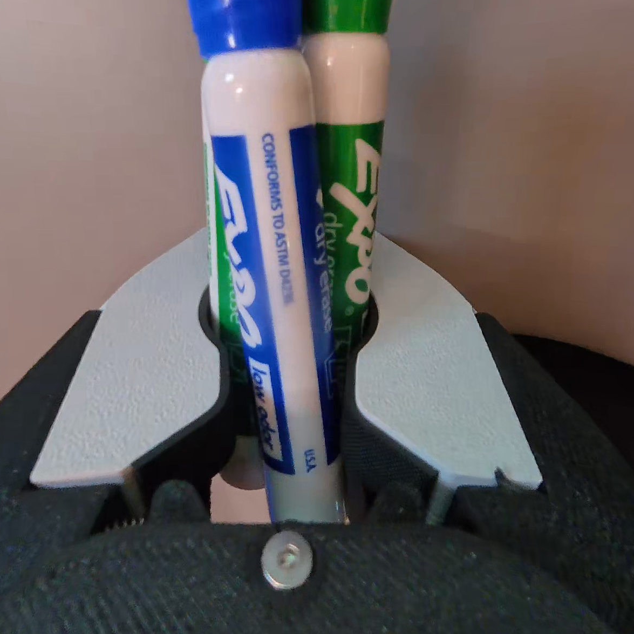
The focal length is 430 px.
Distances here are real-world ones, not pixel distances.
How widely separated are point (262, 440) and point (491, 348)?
0.160 ft

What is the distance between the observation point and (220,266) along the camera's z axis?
0.275 ft

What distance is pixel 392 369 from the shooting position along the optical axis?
0.271 feet

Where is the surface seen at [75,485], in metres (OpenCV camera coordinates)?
(-0.034, 0.023, 0.063)

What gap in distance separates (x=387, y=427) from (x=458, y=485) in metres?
0.01

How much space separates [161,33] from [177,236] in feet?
0.20

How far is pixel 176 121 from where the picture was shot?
0.407 feet

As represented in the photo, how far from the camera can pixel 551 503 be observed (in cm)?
6.6

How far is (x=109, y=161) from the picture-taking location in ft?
0.43

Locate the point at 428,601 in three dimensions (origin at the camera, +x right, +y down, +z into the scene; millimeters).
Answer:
(12, 30, 52)

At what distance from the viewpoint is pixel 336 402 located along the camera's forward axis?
88mm

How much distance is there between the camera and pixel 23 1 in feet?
0.34

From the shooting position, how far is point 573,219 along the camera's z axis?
0.476ft

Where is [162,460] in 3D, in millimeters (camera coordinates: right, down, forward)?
(-23, 21, 67)

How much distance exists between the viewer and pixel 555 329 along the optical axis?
169 millimetres
